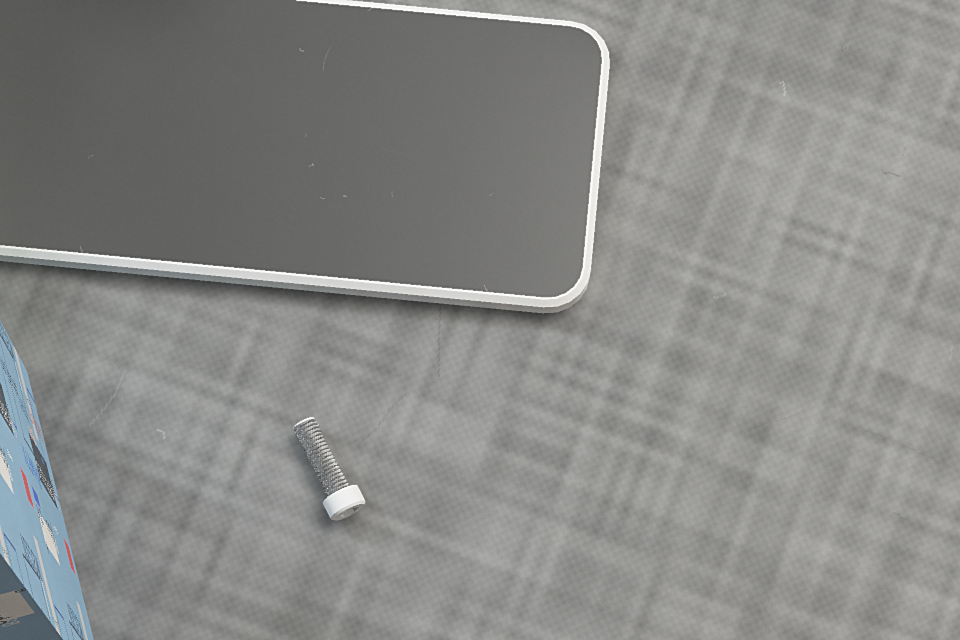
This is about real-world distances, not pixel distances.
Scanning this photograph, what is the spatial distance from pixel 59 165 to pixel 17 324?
4.0cm

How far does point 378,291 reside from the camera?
697 millimetres

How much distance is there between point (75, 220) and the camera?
700 millimetres

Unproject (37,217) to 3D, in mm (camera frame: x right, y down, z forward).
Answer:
(-108, -25, 700)

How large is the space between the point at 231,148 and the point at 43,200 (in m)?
0.048

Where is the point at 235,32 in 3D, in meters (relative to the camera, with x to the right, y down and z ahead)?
(-0.061, -0.072, 0.715)

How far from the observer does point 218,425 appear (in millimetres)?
694

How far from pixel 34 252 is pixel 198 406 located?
5.5cm

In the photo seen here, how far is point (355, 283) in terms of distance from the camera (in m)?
0.696

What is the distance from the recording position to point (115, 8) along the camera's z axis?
2.350 feet

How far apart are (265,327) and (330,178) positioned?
0.040 metres

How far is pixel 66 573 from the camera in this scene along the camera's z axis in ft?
2.133

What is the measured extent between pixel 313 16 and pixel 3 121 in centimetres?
8.1

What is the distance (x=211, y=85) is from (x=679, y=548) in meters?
0.163

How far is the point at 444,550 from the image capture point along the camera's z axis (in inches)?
26.98

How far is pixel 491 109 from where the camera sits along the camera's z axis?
0.709 meters

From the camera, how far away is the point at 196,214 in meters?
0.701

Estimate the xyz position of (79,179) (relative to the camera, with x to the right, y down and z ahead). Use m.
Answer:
(-0.098, -0.035, 0.703)
